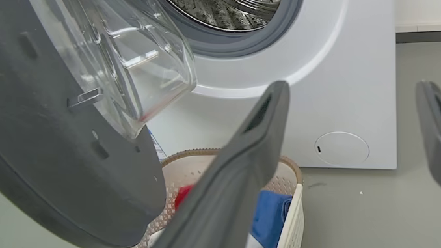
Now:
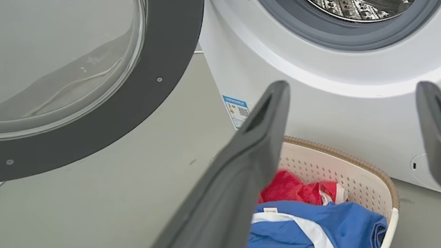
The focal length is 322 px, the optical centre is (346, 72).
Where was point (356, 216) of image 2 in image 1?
[267, 201]
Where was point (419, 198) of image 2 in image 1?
[332, 179]
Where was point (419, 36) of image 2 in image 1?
[291, 32]
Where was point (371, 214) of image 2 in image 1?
[281, 196]
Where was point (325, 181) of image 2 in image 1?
hidden
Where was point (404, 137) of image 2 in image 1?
[303, 124]
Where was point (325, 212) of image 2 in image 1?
hidden
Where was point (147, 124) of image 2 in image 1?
hidden
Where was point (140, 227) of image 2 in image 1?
out of view
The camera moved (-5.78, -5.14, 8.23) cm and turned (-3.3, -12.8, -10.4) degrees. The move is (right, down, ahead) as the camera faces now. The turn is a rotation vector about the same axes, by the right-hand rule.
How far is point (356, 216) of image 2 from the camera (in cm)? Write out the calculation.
In image 1: (267, 201)
Lens distortion: small
Corrected for the turn = (267, 201) rotated by (3.3, 12.8, 10.4) degrees = (322, 167)
Disparity in y = 167 − 216 = -49 px
Pixels from centre = 167 − 72 = 95 px
Depth = (focal length × move down − pixels from centre × move ahead) / disparity = (322 × (-5.14) − 95 × 8.23) / (-49) = (-1655.08 − 781.85) / (-49) = -2436.93 / (-49) = 49.7 cm
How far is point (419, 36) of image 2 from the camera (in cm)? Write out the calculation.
In image 1: (291, 32)
Lens distortion: small
Corrected for the turn = (291, 32) rotated by (3.3, 12.8, 10.4) degrees = (373, 11)
Disparity in x = 373 − 419 = -46 px
Pixels from centre = 373 − 346 = 27 px
Depth = (focal length × move right − pixels from centre × move ahead) / disparity = (322 × (-5.78) − 27 × 8.23) / (-46) = (-1861.16 − 222.21) / (-46) = -2083.37 / (-46) = 45.3 cm
